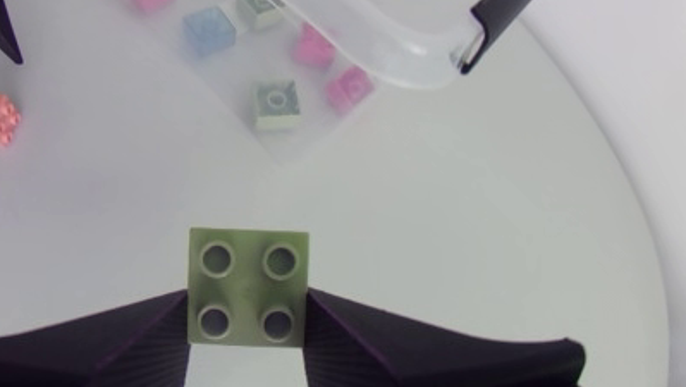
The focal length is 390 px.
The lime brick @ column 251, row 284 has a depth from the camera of 10 cm.
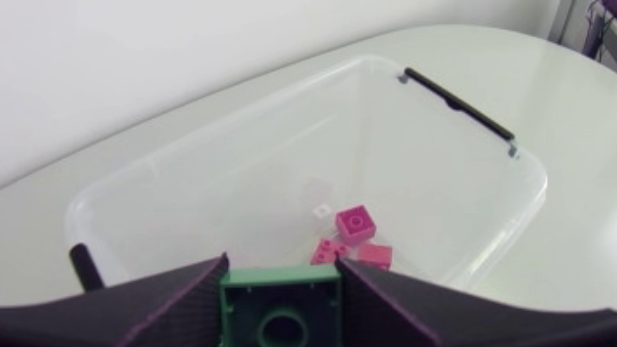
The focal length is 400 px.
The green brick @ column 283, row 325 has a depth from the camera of 10 cm.
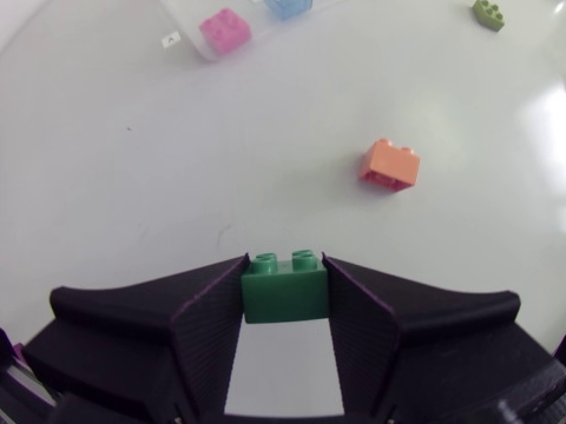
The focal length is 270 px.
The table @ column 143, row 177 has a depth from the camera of 19 cm.
